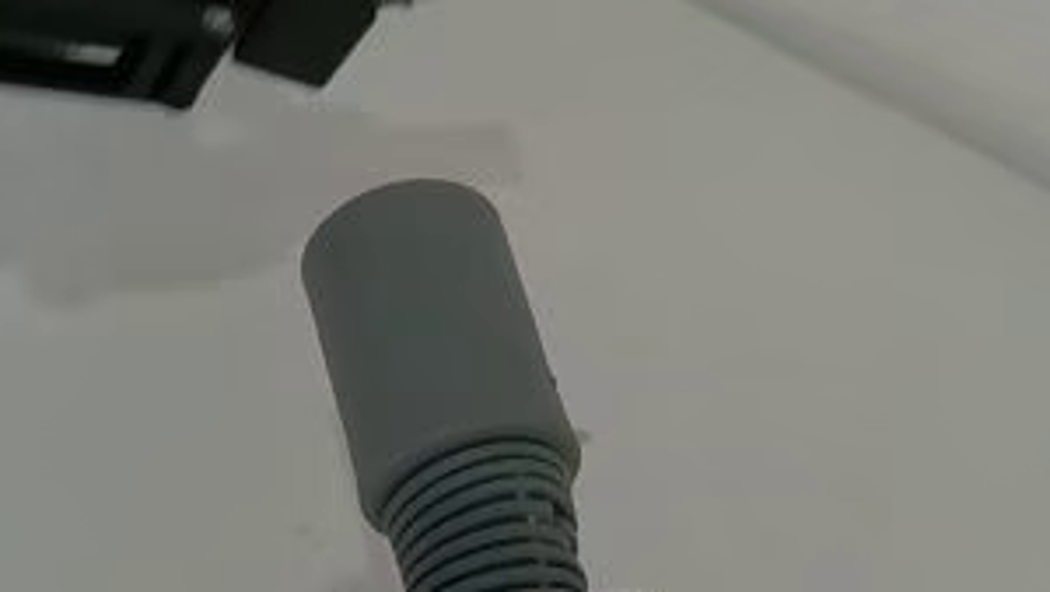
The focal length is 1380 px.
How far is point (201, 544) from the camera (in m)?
0.241
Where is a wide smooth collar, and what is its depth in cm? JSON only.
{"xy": [428, 331], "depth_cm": 16.8}
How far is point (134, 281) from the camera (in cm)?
27.5
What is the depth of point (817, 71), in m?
0.323
